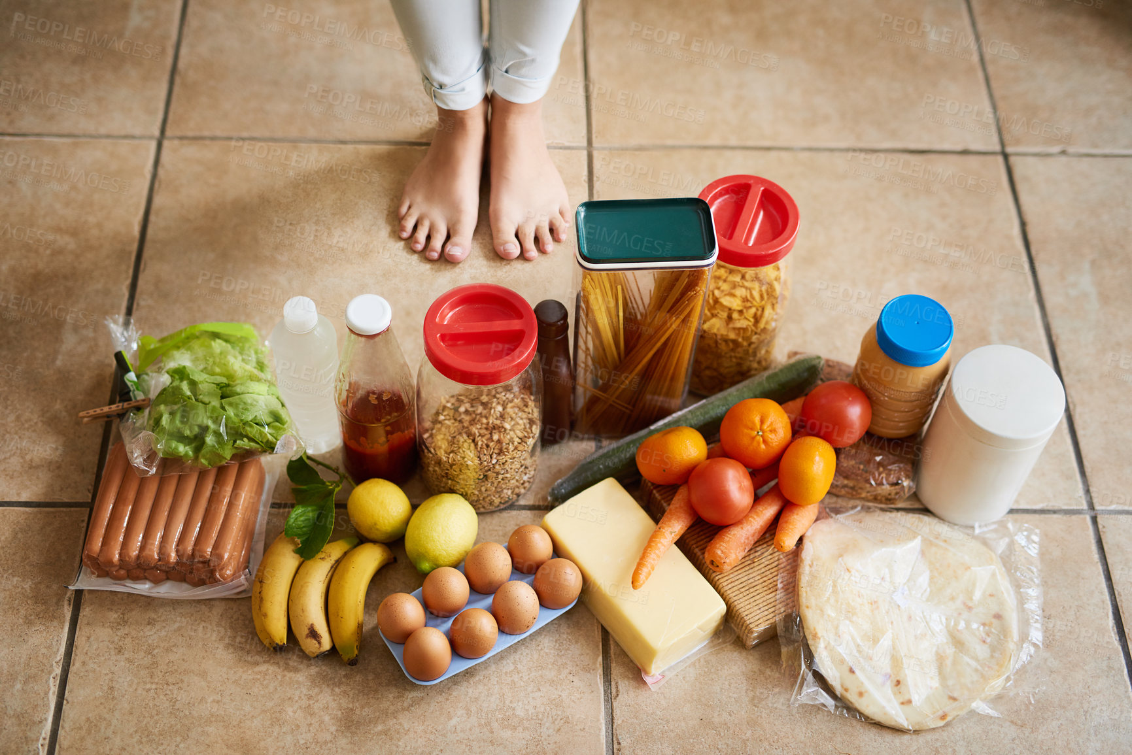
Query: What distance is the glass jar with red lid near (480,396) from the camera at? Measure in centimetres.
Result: 115.3 cm
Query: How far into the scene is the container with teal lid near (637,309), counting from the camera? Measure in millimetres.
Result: 1177 mm
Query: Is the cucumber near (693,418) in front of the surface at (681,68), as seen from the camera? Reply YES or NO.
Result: YES
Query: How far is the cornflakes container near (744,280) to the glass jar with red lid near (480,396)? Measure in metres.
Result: 0.270 m
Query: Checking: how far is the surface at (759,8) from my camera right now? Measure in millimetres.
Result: 1660 mm
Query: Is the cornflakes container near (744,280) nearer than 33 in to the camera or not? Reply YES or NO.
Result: NO
